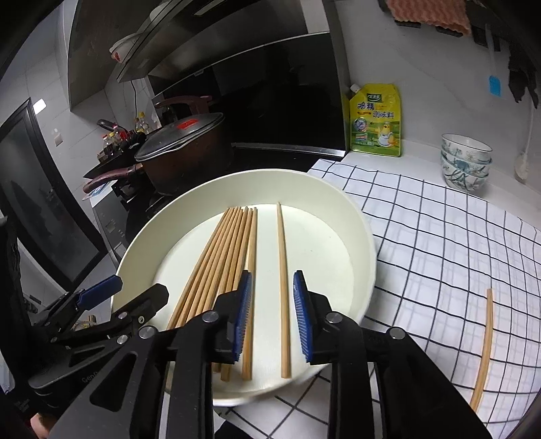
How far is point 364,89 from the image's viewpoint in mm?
365

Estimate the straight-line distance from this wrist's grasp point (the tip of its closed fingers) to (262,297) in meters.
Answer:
0.089

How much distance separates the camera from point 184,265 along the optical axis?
0.265 metres

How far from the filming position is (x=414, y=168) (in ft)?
1.189

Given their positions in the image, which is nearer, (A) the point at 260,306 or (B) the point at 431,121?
(A) the point at 260,306

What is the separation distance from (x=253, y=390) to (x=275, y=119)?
22.08 inches

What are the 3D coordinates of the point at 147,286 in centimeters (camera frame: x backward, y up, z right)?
(-24.3, -7.8, -17.3)

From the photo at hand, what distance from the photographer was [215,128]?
0.312m

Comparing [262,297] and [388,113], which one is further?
[388,113]

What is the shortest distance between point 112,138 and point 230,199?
1.109 metres

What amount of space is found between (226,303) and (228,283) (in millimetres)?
140

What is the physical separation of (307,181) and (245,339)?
199 mm

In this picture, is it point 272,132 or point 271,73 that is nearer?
point 271,73

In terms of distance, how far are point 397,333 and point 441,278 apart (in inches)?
7.94

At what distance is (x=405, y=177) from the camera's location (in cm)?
31.5

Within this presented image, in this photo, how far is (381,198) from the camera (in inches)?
12.06

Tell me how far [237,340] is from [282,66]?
0.514 metres

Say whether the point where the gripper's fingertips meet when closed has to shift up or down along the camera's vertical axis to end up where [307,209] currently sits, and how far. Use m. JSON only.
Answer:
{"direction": "up", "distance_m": 0.065}

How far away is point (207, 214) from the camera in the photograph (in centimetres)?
32.3

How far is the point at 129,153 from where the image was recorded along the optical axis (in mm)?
455

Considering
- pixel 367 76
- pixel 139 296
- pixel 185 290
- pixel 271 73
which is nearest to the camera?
pixel 139 296

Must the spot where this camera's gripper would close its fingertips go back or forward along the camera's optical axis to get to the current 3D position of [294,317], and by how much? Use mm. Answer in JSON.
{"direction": "forward", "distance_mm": 59}

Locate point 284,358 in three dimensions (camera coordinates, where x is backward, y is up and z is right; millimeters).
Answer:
(-158, -113, 11)

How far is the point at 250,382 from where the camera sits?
14.7 centimetres

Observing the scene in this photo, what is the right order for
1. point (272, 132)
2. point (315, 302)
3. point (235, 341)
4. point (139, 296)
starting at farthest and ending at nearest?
point (272, 132) > point (139, 296) > point (315, 302) > point (235, 341)

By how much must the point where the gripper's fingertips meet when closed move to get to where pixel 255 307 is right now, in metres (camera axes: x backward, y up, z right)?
(-0.074, -0.043, -0.018)

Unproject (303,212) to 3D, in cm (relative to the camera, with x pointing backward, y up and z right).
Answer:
(-28.9, 2.5, 4.5)
